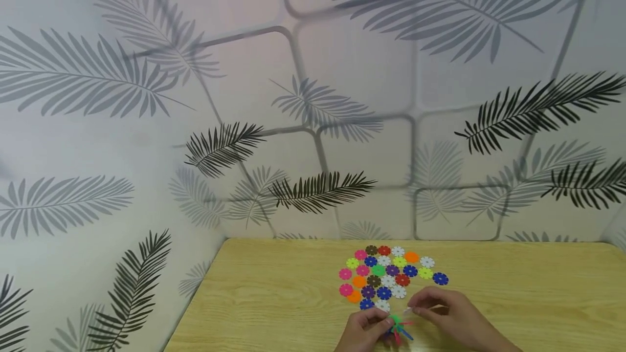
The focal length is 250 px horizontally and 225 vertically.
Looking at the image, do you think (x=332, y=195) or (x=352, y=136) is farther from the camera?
(x=332, y=195)

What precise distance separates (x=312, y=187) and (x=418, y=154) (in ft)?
0.846

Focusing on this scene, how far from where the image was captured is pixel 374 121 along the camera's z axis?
0.486 meters

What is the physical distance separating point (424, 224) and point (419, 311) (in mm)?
245

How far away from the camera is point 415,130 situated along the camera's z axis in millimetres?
494

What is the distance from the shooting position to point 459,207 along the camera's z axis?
0.586 meters

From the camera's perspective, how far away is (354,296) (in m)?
0.583

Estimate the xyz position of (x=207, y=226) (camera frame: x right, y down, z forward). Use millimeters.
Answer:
(-309, 164, 749)

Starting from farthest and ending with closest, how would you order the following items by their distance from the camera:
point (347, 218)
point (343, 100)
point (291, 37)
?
point (347, 218)
point (343, 100)
point (291, 37)

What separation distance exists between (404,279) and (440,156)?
1.075 feet

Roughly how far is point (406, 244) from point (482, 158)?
306mm

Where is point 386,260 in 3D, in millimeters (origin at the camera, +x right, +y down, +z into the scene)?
(189, 237, 640)

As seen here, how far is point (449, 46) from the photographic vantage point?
0.391m

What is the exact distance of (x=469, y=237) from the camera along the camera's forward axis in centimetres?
63.9

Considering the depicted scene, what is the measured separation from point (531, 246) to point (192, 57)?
0.864 metres

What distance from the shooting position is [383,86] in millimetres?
444

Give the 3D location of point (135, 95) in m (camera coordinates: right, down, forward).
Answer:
(-0.352, -0.179, 0.504)

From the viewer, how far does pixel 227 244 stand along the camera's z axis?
31.52 inches

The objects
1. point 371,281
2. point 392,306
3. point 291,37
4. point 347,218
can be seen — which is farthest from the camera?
point 347,218

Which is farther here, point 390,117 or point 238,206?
point 238,206

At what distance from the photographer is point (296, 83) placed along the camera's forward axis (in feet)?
1.513

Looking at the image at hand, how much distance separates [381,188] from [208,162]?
423mm

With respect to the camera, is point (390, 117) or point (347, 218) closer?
point (390, 117)
